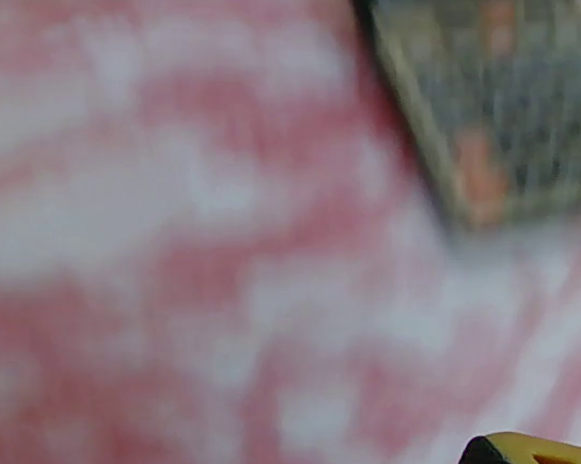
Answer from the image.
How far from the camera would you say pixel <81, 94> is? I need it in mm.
Roughly 320 millimetres.

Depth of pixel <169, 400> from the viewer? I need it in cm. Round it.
Roughly 24 centimetres.

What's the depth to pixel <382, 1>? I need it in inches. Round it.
Pixel <382, 1> sits about 13 inches away.

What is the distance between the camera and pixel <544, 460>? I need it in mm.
About 95 millimetres.

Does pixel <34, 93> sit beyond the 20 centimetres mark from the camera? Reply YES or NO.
YES

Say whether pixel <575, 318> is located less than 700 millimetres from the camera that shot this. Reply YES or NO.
YES

